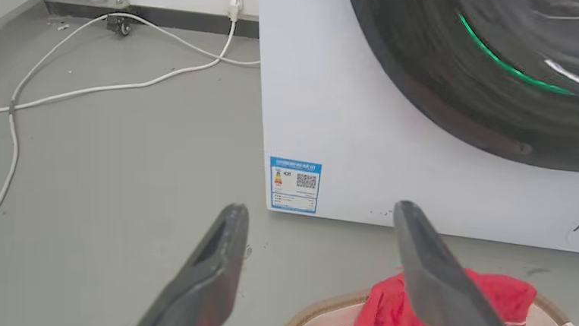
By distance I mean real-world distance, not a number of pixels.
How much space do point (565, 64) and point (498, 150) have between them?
3.90 inches

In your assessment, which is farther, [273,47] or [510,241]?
[510,241]

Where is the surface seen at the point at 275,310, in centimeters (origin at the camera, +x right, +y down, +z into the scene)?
(-1.9, 20.5, 51.1)

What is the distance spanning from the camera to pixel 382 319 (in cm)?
35.8

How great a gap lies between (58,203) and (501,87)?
2.274 ft

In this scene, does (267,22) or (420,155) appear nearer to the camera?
(267,22)

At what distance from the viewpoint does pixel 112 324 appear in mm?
512

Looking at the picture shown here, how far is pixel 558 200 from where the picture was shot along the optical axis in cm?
46.5

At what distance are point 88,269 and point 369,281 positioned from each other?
420mm

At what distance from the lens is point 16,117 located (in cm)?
84.1

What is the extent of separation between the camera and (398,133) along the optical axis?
43.4 centimetres

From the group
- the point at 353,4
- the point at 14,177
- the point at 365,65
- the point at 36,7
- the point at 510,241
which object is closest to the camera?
the point at 353,4

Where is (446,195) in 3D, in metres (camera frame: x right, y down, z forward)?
(0.219, 0.045, 0.498)

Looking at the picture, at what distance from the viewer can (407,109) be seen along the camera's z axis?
40.6cm

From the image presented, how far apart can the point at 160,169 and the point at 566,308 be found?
71.7 cm

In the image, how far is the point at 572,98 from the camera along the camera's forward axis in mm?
327

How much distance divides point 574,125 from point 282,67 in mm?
297

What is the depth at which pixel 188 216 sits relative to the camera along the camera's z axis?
63.9cm

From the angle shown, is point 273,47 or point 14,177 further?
point 14,177

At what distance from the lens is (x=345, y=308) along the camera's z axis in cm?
35.5

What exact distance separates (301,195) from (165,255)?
23.0 cm

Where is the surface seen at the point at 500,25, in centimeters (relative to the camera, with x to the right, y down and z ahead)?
(18.5, -12.1, 31.5)

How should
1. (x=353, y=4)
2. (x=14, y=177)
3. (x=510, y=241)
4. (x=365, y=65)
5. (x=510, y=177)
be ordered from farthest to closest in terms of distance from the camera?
(x=14, y=177) → (x=510, y=241) → (x=510, y=177) → (x=365, y=65) → (x=353, y=4)
